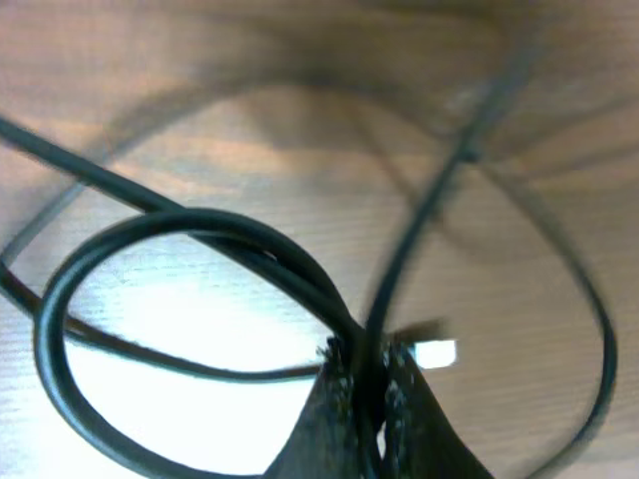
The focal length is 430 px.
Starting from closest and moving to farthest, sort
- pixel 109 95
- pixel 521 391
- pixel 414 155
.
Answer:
pixel 109 95 → pixel 414 155 → pixel 521 391

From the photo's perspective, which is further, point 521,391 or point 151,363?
point 521,391

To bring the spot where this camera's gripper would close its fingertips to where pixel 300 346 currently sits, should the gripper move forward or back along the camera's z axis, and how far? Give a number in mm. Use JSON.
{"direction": "forward", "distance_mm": 119}

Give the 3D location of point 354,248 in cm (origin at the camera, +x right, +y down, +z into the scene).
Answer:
(1.8, 0.4, 20.9)

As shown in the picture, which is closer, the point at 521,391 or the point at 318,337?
the point at 318,337

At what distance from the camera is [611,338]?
9.37 inches

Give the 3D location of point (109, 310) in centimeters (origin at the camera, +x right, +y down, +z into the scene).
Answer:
(-9.3, 3.2, 20.0)

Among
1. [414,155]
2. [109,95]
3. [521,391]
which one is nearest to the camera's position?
[109,95]

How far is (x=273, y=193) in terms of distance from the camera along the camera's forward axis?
0.201 metres

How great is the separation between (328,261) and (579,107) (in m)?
0.154

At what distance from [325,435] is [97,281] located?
163mm

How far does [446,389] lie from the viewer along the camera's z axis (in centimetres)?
22.8

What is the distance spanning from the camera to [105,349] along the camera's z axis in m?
0.202

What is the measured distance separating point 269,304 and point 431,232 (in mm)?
87

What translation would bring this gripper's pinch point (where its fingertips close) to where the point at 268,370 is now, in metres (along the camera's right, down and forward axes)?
(-0.032, 0.030, 0.119)

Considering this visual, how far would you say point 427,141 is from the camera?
206 millimetres

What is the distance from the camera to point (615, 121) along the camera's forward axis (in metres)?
0.218

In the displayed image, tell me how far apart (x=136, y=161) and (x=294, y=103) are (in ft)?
0.240

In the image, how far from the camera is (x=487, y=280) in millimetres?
222

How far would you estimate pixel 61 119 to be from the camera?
186 mm

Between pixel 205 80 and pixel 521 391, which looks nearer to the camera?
pixel 205 80

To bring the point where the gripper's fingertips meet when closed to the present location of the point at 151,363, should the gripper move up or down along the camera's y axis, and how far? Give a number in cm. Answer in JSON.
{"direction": "down", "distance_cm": 2.3}

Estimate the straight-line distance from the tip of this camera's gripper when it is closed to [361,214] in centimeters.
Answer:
12.3

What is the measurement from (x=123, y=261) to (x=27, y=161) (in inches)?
2.16

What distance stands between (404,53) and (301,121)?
58mm

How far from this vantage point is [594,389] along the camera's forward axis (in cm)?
24.1

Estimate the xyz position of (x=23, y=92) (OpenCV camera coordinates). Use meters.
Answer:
(-0.119, -0.059, 0.182)
